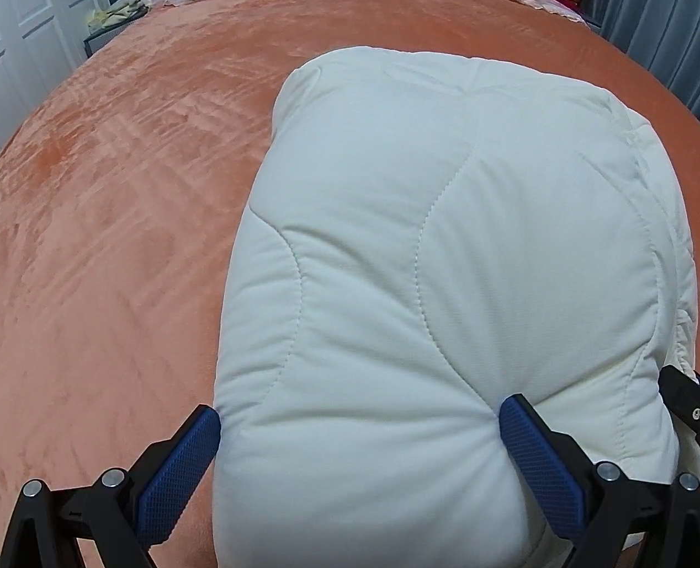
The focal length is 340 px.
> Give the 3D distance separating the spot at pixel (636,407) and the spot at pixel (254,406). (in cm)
14.8 centimetres
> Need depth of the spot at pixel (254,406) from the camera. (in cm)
That's 10.6 centimetres.
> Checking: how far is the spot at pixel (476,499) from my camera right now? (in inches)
About 3.4 inches.
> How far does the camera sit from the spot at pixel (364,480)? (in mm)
90 millimetres, roughly.
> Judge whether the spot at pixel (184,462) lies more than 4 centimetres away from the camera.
Yes
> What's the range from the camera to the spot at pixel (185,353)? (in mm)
169 millimetres, roughly.
